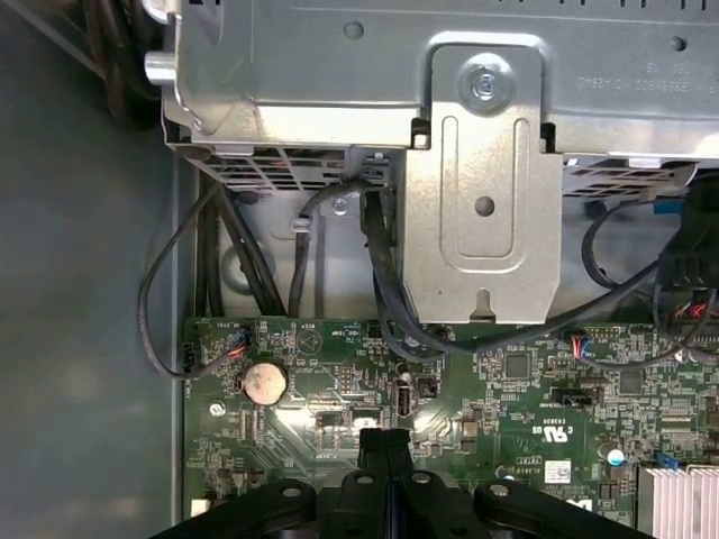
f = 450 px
is the spot at pixel 97,399 closer than 300 millimetres to the camera
Options: Yes | No
Yes
how far away is the spot at pixel 145,318 from the camera in this shot
Options: 39 millimetres | 173 millimetres | 82 millimetres
173 millimetres
How far is the coin battery seen at 266,383 to the spot at pixel 264,49?
Options: 142 millimetres | 87 millimetres
142 millimetres
State how much farther from the camera the coin battery seen at 266,383 is than the spot at pixel 588,82.
Options: 75 millimetres | 121 millimetres
75 millimetres
What is the direct line distance between the spot at pixel 71,458 and the spot at pixel 145,318?
Options: 97 millimetres | 57 millimetres
57 millimetres
